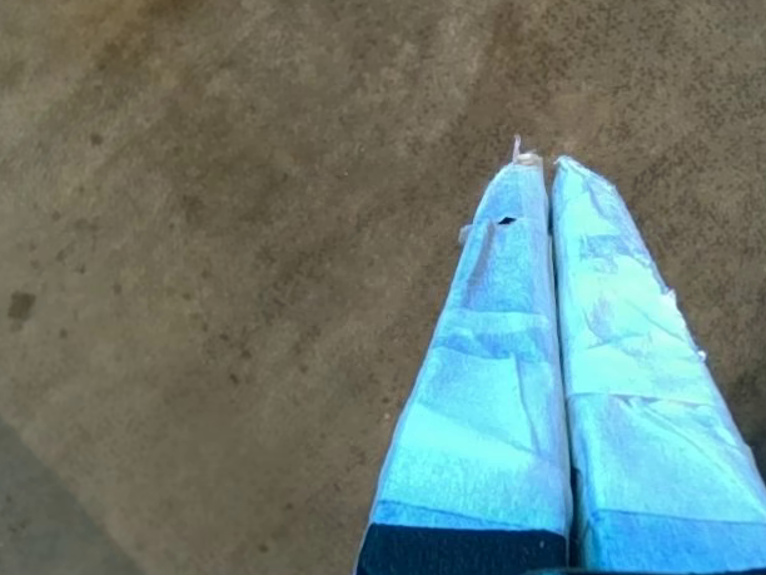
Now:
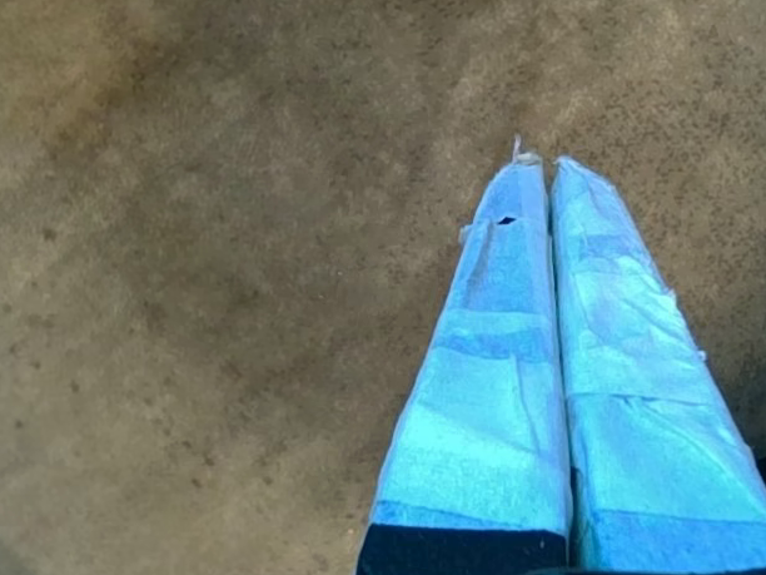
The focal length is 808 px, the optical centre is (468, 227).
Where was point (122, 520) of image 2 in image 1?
[162, 426]
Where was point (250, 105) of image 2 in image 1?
[276, 4]
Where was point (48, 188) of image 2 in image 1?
[96, 96]
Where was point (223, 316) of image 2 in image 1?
[256, 203]
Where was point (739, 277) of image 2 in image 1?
[727, 120]
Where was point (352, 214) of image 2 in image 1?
[370, 94]
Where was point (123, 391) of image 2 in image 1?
[163, 288]
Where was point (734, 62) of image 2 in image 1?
out of view
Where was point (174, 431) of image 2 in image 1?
[212, 325]
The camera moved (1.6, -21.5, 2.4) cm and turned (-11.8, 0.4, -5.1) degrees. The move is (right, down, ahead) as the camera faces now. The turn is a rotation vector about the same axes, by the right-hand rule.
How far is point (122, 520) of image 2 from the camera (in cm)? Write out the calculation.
Same point in image 1: (162, 426)
Lens distortion: small
With the camera's turn undone = (162, 426) rotated by (11.8, -0.4, 5.1) degrees = (154, 229)
Parallax in y = 229 - 520 = -291 px
Pixels from centre = 229 - 227 = 2 px
Depth = (focal length · move down - pixels from centre · move ahead) / parallax = (808 · (-21.5) - 2 · 2.4) / (-291) = (-17372 - 4.8) / (-291) = -17376.8 / (-291) = 59.7 cm
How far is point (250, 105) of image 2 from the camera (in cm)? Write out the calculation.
Same point in image 1: (276, 4)
Lens distortion: small
With the camera's turn undone = (276, 4) rotated by (11.8, -0.4, 5.1) degrees = (283, -208)
Parallax in y = -208 - 105 = -313 px
Pixels from centre = -208 - 227 = -435 px
Depth = (focal length · move down - pixels from centre · move ahead) / parallax = (808 · (-21.5) - (-435) · 2.4) / (-313) = (-17372 - (-1044)) / (-313) = -16328 / (-313) = 52.2 cm
